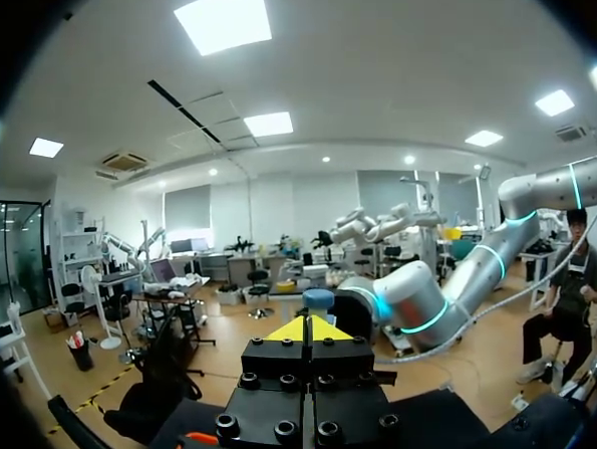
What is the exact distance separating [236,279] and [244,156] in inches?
86.67

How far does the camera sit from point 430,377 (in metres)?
1.058

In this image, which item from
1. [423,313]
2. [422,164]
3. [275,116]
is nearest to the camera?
[423,313]

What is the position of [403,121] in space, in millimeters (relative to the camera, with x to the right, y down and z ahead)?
(1496, -1525, 2555)

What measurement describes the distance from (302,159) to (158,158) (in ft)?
8.962

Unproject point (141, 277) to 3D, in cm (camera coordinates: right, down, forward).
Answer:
(-185.7, 58.8, 196.1)

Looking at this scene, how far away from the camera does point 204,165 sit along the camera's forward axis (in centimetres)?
362.7

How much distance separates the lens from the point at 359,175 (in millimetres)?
4906

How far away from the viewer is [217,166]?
3806 mm

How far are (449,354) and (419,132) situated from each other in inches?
124.02

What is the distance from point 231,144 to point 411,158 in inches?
138.02

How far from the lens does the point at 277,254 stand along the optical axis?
3.811 metres

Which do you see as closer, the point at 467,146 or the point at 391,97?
the point at 391,97

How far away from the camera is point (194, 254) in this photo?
15.816ft

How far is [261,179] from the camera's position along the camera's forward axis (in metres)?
4.977

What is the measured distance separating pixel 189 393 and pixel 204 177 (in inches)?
173.43

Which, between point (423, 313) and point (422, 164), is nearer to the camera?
point (423, 313)

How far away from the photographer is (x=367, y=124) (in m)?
2.778

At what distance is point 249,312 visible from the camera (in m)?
2.871

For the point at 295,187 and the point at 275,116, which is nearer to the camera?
the point at 275,116

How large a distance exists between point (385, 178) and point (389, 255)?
2368 mm

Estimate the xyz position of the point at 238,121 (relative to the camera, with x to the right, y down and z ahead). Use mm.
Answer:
(-788, -1355, 2475)

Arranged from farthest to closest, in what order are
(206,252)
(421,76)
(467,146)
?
(206,252)
(467,146)
(421,76)
